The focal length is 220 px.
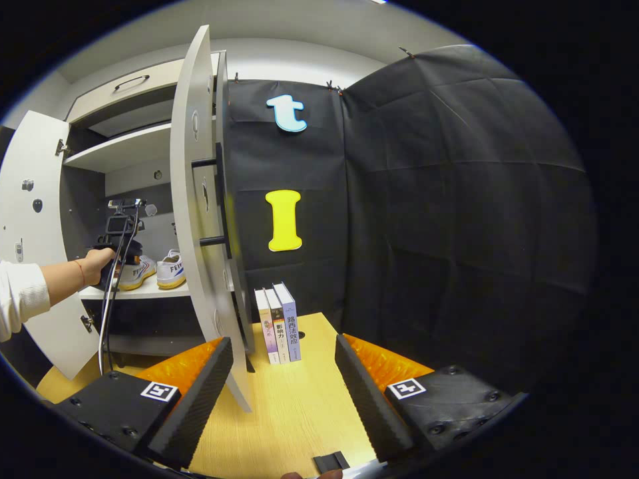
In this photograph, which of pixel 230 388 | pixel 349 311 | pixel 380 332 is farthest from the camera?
pixel 349 311

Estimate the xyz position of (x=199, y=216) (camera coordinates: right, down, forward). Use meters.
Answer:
(-0.141, -0.032, 0.221)

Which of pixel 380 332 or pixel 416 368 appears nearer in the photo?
pixel 416 368

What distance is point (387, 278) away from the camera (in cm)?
97.6

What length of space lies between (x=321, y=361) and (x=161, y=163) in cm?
96.4

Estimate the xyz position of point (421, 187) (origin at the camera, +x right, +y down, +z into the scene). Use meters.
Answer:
(0.410, -0.229, 0.747)

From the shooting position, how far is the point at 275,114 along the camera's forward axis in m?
0.917

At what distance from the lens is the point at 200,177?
0.241m

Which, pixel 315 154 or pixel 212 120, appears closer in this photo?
pixel 212 120

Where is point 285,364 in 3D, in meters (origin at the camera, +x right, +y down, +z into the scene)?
(-0.092, 0.458, 0.571)

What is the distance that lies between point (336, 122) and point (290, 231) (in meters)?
0.791

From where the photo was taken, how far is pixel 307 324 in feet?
2.724

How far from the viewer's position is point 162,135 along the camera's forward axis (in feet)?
1.236

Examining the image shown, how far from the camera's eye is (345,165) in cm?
114.1

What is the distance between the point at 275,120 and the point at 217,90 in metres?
0.654

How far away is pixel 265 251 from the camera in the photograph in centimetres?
99.0

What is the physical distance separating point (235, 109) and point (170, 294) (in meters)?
1.021

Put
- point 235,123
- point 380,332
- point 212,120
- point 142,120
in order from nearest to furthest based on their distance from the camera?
point 212,120 < point 142,120 < point 235,123 < point 380,332

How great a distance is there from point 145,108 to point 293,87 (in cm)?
90.5

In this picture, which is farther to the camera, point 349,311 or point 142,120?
point 349,311

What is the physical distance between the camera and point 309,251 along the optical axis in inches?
43.44

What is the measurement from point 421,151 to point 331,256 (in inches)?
30.01

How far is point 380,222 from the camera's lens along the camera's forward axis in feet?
3.246
